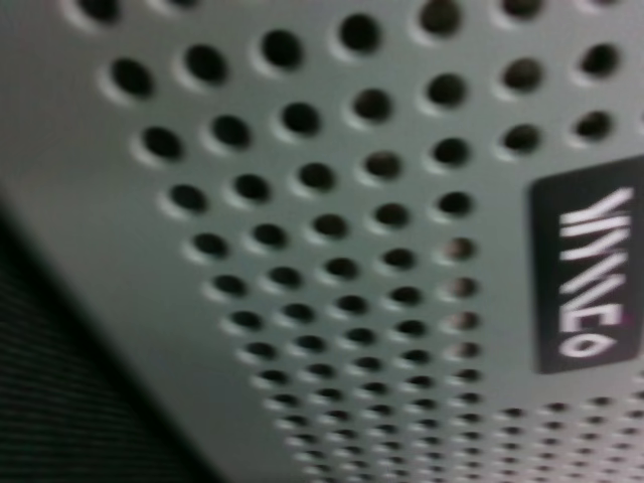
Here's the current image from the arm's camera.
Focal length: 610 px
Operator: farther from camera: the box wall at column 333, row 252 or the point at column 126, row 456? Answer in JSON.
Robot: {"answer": "point at column 126, row 456"}
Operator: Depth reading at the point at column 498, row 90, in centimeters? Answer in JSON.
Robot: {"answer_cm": 8.3}
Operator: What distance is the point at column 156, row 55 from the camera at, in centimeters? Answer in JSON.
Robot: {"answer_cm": 7.8}
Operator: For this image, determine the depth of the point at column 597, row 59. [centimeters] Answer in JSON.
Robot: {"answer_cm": 8.3}
